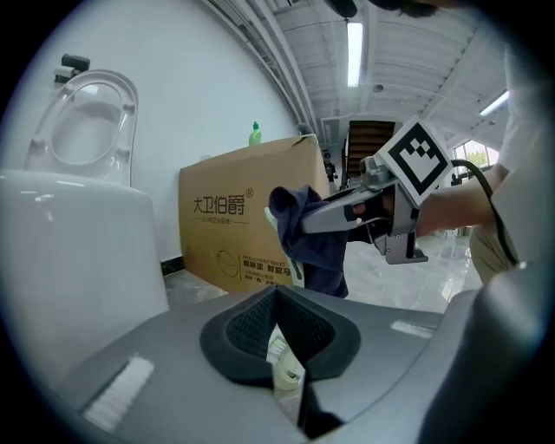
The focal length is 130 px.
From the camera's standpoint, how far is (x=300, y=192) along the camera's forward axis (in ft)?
0.51

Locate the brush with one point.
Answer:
[283, 360]

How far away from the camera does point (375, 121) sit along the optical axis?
2368 mm

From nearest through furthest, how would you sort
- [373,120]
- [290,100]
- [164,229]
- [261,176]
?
[261,176] < [164,229] < [290,100] < [373,120]

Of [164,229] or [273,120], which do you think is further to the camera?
[273,120]

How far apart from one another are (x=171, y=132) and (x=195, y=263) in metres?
0.79

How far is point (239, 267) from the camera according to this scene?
50.6cm

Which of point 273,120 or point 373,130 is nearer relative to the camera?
point 273,120

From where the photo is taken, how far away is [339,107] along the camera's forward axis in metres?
2.28

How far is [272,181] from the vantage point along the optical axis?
41.5cm

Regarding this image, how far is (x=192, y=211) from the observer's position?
60.7cm

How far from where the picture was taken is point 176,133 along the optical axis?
59.3 cm

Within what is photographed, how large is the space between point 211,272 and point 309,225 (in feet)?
2.09

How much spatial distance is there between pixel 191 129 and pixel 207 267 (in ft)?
2.90

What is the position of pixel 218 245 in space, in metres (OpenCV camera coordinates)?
(-0.261, 0.112, 0.545)

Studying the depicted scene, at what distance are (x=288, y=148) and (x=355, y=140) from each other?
3.96 meters

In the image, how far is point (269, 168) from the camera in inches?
16.33

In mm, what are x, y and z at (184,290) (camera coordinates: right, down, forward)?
(-458, 348, 521)
